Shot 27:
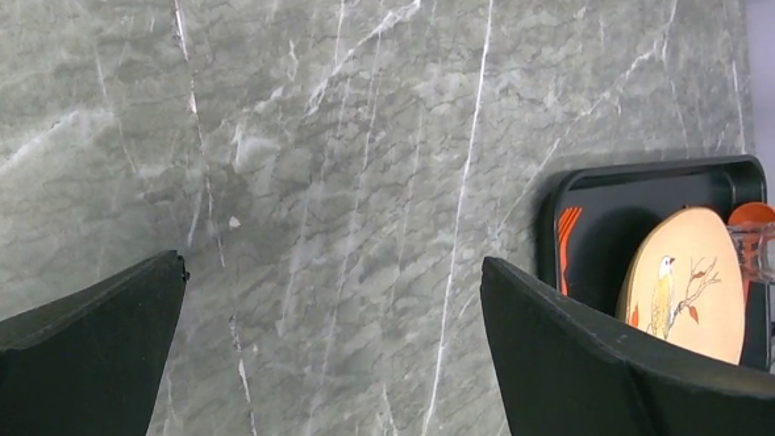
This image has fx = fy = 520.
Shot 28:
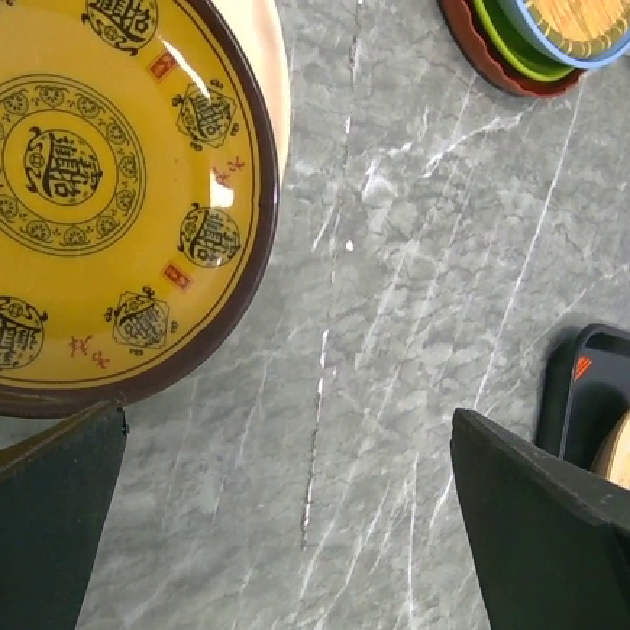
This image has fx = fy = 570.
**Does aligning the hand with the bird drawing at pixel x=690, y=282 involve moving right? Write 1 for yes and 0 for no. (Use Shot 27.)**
1

